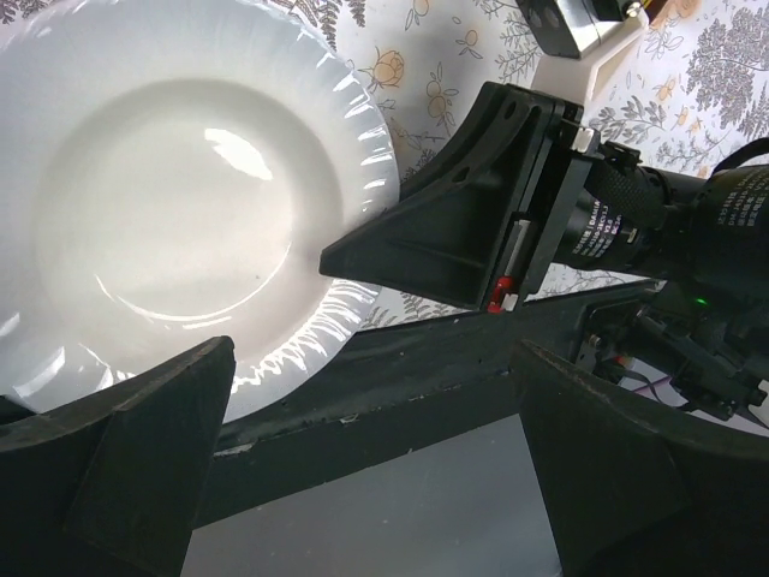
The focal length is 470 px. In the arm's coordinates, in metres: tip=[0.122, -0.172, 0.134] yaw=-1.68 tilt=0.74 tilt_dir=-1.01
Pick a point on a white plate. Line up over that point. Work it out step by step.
White plate: pixel (190, 143)
Going straight down, the gripper lands at: (243, 249)
Offset right in the image ≈ -0.016 m
Offset up in the image ≈ 0.051 m
Image right, in the arm's axes = (cos(yaw), sin(yaw)) = (cos(-1.68), sin(-1.68)) = (-0.109, -0.994)
Image up, in the arm's axes = (-sin(yaw), cos(yaw)) = (0.994, -0.109)
Move = offset right × image right + offset up × image up = -0.016 × (-0.109, -0.994) + 0.051 × (0.994, -0.109) = (0.052, 0.010) m
New position = tip + move = (0.122, -0.172) + (0.052, 0.010) = (0.174, -0.162) m
Distance to move = √(0.052² + 0.010²) = 0.053 m
Lined up before the move (within 0.02 m)? 0.053 ≥ 0.02, so no
